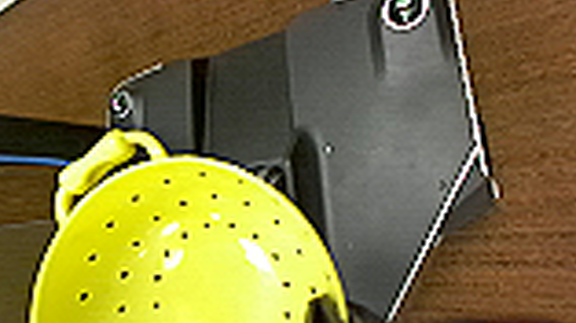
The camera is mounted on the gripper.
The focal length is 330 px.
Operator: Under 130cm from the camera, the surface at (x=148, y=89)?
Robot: Yes
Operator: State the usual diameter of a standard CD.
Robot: 12 centimetres
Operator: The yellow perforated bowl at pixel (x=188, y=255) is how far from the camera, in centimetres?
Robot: 14.6cm
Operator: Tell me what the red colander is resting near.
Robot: The colander is actually yellow, and it is next to a dark grey panel.
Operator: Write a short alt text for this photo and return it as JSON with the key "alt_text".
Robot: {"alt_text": "A yellow colander beside a dark grey plastic panel on a brown wood-grain surface"}
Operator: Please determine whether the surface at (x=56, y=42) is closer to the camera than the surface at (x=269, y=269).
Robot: No
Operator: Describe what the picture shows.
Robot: A bright yellow colander with small holes and a looped handle sits in front of a dark grey, angular panel on a brown wood-grain surface.
